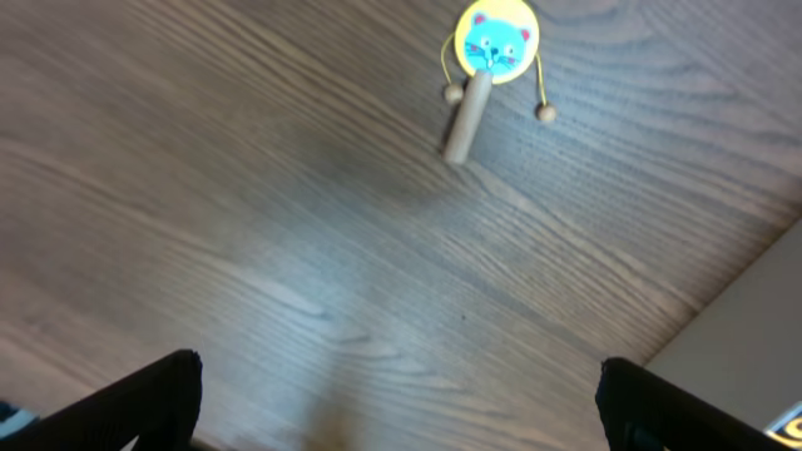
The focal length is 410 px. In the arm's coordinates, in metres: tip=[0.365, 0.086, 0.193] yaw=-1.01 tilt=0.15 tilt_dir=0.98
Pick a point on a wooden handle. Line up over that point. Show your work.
Wooden handle: pixel (471, 108)
Spot straight below the gripper: (418, 185)
Offset right in the image ≈ 0.032 m
Offset up in the image ≈ 0.052 m
Image right, in the arm's axes = (cos(yaw), sin(yaw)) = (cos(-1.01), sin(-1.01)) = (0.532, -0.847)
Image up, in the arm's axes = (-sin(yaw), cos(yaw)) = (0.847, 0.532)
Move = offset right × image right + offset up × image up = 0.032 × (0.532, -0.847) + 0.052 × (0.847, 0.532) = (0.061, 0.001) m
Goal = tip + move = (0.365, 0.086) + (0.061, 0.001) = (0.426, 0.087) m
Length of the move = √(0.061² + 0.001²) = 0.061 m
Lined up to begin with (within 0.02 m)? 0.061 ≥ 0.02, so no
